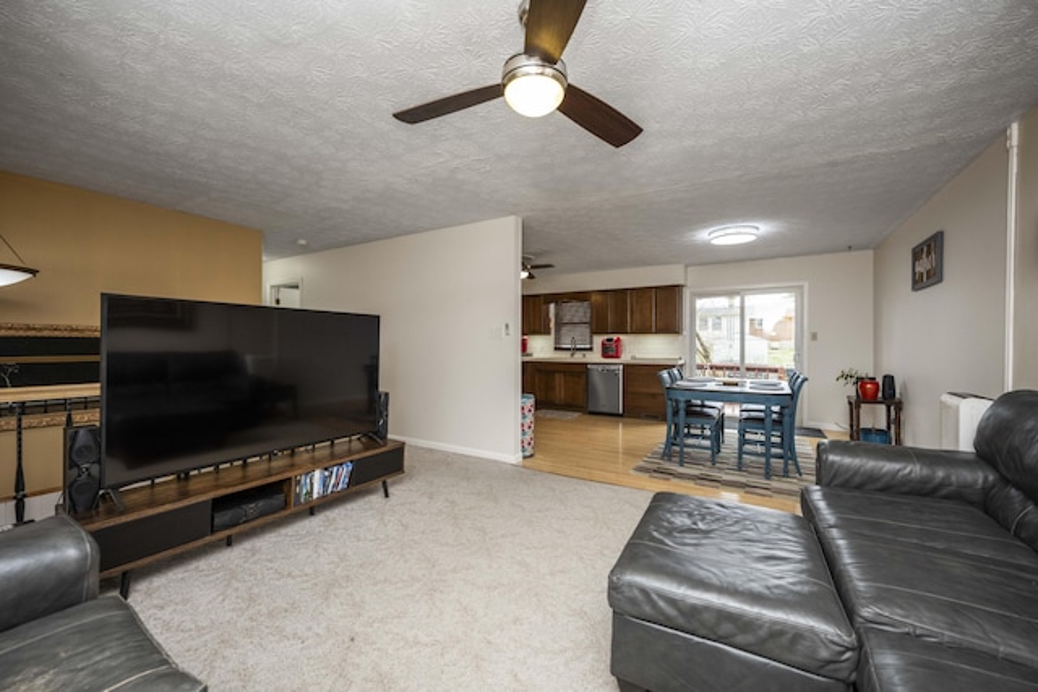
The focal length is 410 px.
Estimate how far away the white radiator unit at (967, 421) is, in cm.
240.8
